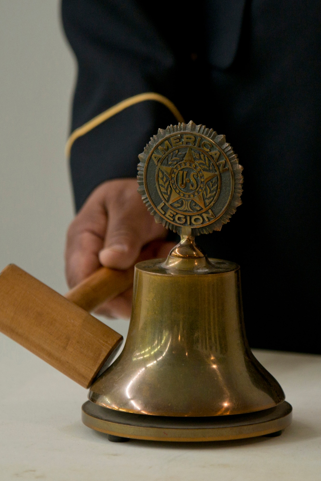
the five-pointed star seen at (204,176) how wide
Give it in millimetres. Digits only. 48
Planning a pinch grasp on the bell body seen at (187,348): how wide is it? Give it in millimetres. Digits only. 124
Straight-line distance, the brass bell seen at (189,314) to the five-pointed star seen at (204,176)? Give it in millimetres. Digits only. 112
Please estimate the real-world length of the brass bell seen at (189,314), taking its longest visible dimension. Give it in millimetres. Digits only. 252
